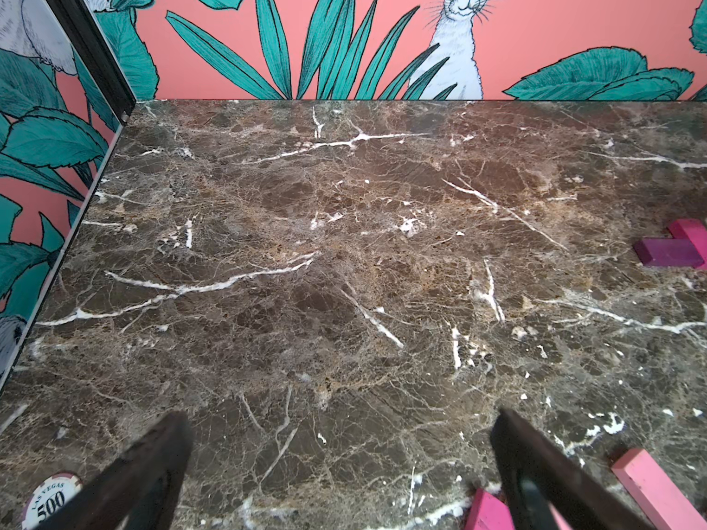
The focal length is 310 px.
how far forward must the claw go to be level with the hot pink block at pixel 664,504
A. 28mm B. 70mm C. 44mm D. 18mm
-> B
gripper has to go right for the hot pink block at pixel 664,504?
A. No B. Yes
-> B
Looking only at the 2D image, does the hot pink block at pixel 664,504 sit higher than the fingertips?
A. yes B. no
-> B
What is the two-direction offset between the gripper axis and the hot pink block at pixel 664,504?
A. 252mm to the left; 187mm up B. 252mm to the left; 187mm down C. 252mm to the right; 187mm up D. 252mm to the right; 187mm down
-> D
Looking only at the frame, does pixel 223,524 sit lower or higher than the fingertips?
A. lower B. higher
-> A
